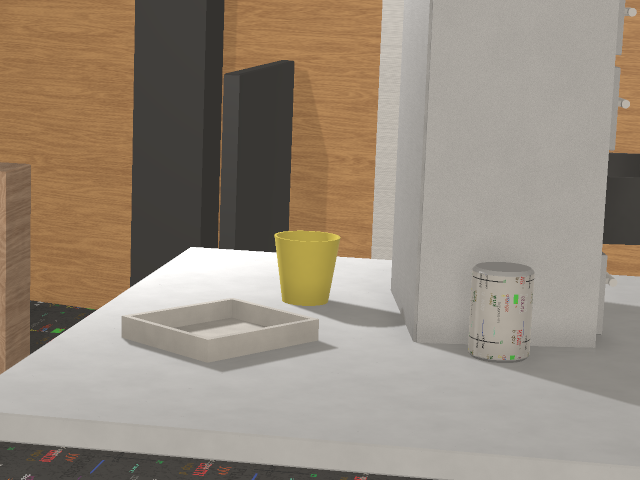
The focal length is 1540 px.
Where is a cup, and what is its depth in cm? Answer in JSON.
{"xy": [306, 266], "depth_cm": 208.6}
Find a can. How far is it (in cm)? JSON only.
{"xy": [501, 312], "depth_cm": 181.1}
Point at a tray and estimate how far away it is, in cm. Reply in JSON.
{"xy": [218, 324], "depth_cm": 195.7}
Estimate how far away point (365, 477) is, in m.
3.775
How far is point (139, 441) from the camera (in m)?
1.521
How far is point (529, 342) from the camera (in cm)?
184.1
